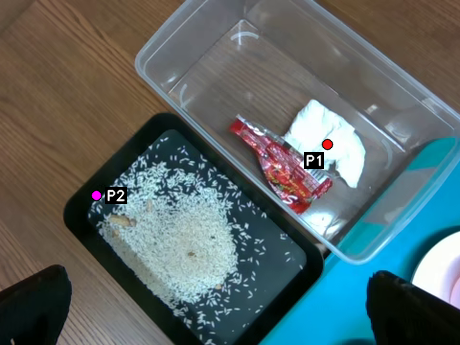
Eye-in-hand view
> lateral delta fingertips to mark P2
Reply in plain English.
Measured left/right from the fingertips, mark P2 sits 164 mm to the left.
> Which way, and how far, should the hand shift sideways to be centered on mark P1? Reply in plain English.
With respect to the gripper tips, the lateral displacement of mark P1 is 126 mm to the right.
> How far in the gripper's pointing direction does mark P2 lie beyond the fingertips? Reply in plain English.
Along where the gripper points, the separation between its tips and mark P2 is 284 mm.
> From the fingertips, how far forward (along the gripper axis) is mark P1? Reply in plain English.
Measured along the approach axis, the fingertips are short of mark P1 by 276 mm.
